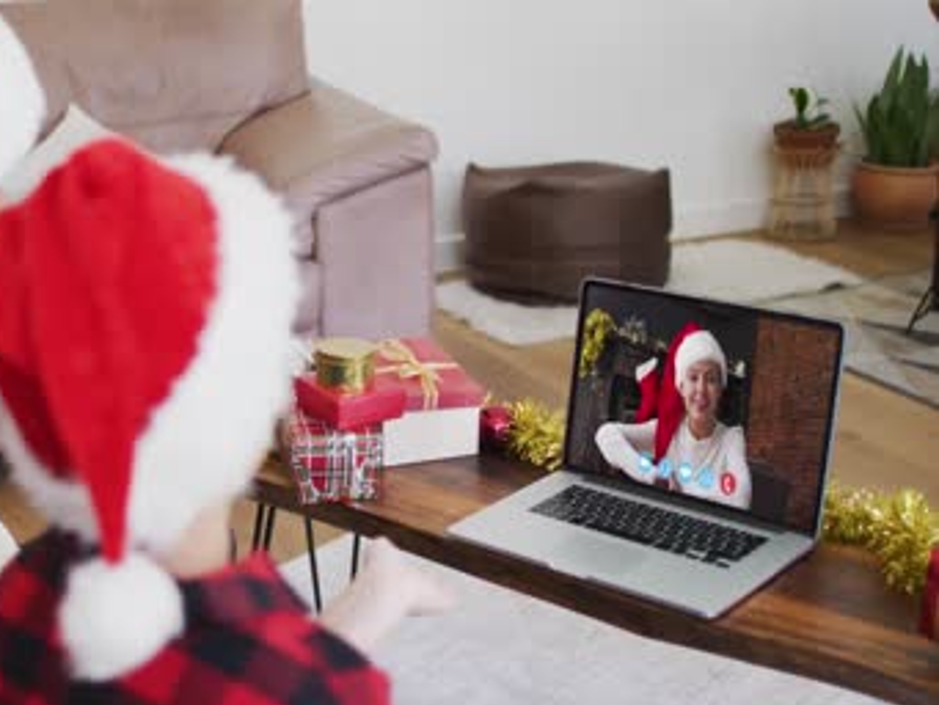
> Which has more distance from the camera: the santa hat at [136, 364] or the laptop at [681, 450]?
The laptop
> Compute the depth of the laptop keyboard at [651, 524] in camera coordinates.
2.56 m
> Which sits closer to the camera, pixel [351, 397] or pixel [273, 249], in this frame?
Pixel [273, 249]
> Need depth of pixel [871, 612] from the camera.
2.41 m
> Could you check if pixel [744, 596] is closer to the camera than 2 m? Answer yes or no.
No
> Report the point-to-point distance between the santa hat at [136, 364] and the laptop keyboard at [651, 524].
0.95 m
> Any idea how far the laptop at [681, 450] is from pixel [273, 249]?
0.86 m
